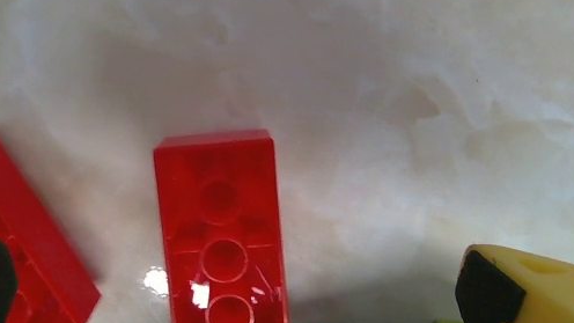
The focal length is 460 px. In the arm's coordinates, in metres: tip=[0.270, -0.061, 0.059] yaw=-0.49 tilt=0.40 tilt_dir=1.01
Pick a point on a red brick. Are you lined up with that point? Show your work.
Red brick: pixel (220, 212)
Spot straight below the gripper: (230, 222)
Gap right in the picture ≈ -0.002 m
Gap up in the picture ≈ 0.002 m
Picture right, in the arm's axes = (cos(yaw), sin(yaw)) = (cos(-0.49), sin(-0.49)) = (0.882, -0.471)
Picture up, in the arm's axes = (-sin(yaw), cos(yaw)) = (0.471, 0.882)
Move = gap right · picture right + gap up · picture up = -0.002 · (0.882, -0.471) + 0.002 · (0.471, 0.882) = (-0.001, 0.003) m
Goal = tip + move = (0.270, -0.061) + (-0.001, 0.003) = (0.269, -0.058) m
Length of the move = √((-0.001)² + 0.003²) = 0.003 m
Lined up (within 0.02 m)? 0.003 < 0.02, so yes
